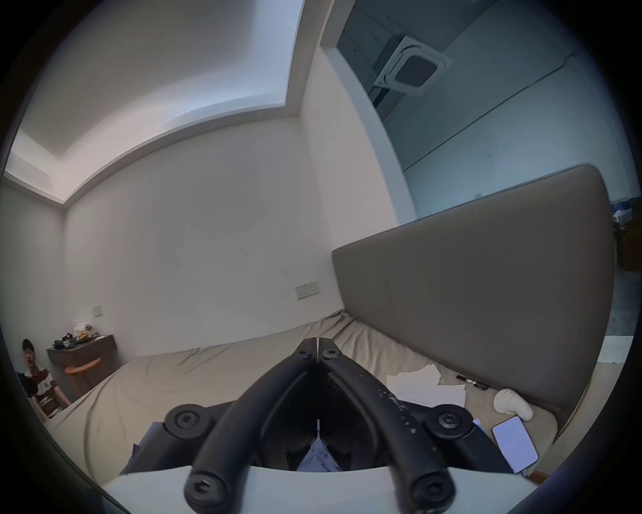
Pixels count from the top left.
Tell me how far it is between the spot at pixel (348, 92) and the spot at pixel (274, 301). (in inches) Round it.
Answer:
56 in
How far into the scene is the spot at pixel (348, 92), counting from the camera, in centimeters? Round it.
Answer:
71 cm
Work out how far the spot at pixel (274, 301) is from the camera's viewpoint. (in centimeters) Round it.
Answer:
137 cm
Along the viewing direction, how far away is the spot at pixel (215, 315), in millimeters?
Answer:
1259 mm
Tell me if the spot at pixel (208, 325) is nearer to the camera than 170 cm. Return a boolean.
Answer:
True
